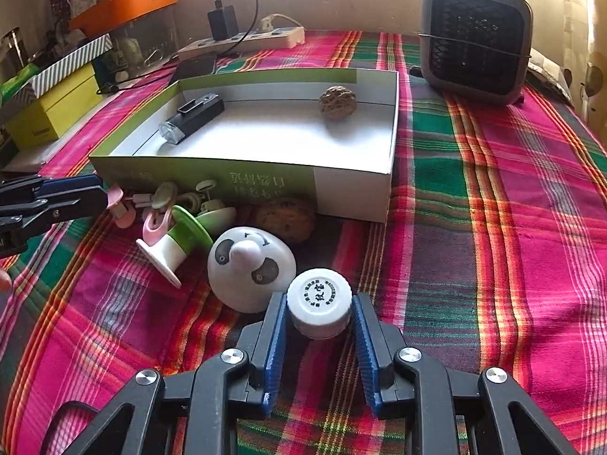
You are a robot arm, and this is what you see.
Query: If the camera turned toward the green-and-white spool located at x=178, y=242 and badly overshot, from which edge of the view would the green-and-white spool located at x=178, y=242 leave, right or left?
A. left
B. right
Result: B.
Query: A caption banner slides in from one edge of the photo. From which edge, bottom or top, must it come to cover the grey heater located at x=476, y=40 before the small white capped bottle located at x=319, y=288?
A. bottom
B. top
Result: B.
Query: Drawing a vertical divider line midway between the grey heater located at x=476, y=40 and the power strip located at x=249, y=43, which side of it is the power strip located at x=249, y=43 on, left or right?
A. right
B. left
Result: B.
Query: Would moving the green-and-white spool located at x=178, y=242 rightward in the camera view bring it horizontally closer to the grey heater located at x=476, y=40?
A. no
B. yes
Result: B.
Query: After rotating the image 180 degrees, would the small white capped bottle located at x=319, y=288 be shown lower than the grey heater located at x=476, y=40?
A. no
B. yes
Result: A.
Query: When rendering a z-buffer whose values increase with distance from the camera, which has the larger value, the grey heater located at x=476, y=40 or the power strip located at x=249, y=43?
A. the power strip
B. the grey heater
Result: A.
